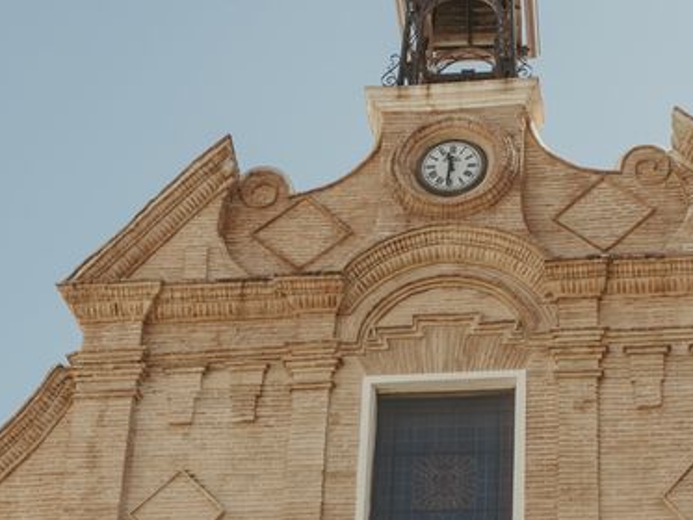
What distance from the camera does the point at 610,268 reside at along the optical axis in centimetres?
2051

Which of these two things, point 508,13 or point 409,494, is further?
point 508,13

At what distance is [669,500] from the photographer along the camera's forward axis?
63.0ft

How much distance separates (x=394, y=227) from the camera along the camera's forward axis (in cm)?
2155

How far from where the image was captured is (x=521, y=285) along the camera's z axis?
20.9m

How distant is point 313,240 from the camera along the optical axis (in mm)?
21872

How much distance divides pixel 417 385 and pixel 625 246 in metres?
2.77

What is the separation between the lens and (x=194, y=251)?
71.9 ft

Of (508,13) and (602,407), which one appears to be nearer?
(602,407)

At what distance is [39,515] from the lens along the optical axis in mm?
20774

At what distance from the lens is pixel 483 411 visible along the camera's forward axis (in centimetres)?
2055

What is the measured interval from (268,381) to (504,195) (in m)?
3.40

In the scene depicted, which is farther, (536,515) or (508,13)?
(508,13)

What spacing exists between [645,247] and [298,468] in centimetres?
449

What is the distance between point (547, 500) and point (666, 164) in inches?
170

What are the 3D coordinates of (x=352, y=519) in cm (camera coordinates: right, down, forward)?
(6, 268, 1983)

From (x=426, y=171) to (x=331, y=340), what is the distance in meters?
2.46

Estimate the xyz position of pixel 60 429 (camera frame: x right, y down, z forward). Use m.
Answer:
(-3.16, 1.88, 21.29)

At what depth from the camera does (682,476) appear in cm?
1933

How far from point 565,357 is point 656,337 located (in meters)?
0.99

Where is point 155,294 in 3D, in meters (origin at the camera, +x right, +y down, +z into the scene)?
(-2.14, 0.38, 21.48)
